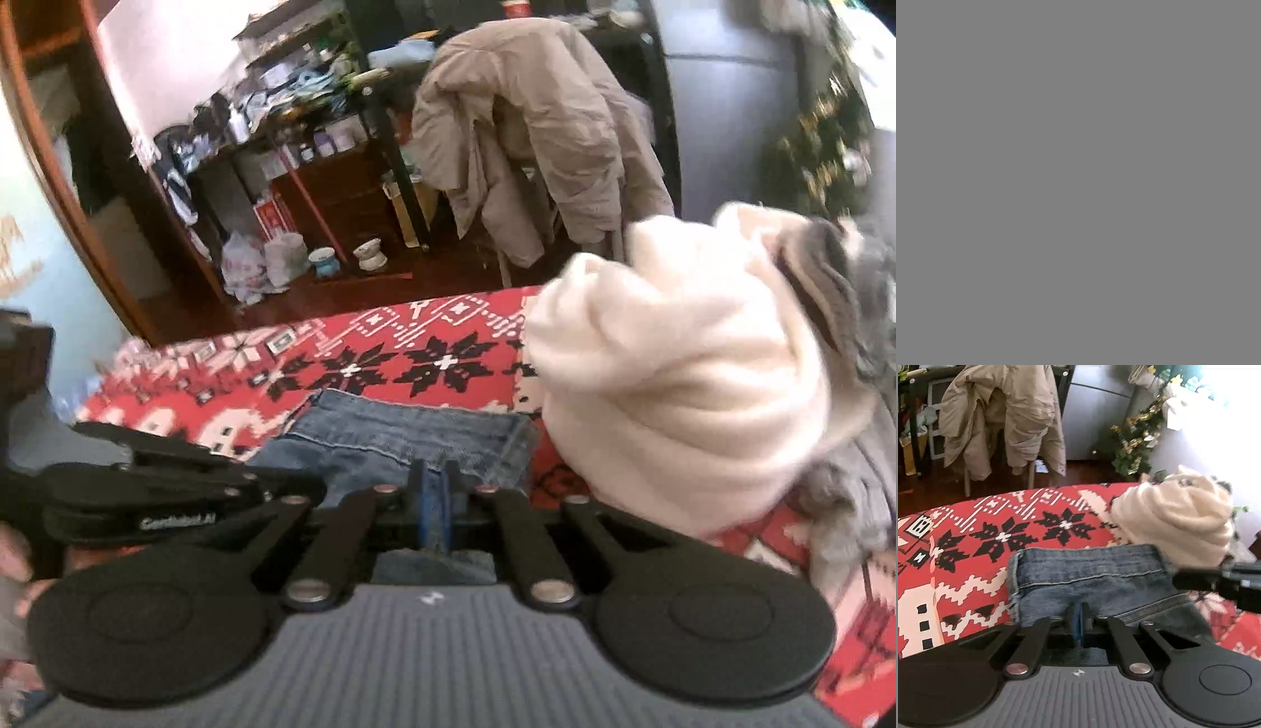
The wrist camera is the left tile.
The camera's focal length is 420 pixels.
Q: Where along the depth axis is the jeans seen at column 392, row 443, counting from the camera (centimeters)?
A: 21.8
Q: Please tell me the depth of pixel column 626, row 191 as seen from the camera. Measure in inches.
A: 31.6
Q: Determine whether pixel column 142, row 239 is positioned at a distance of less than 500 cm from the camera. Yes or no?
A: yes
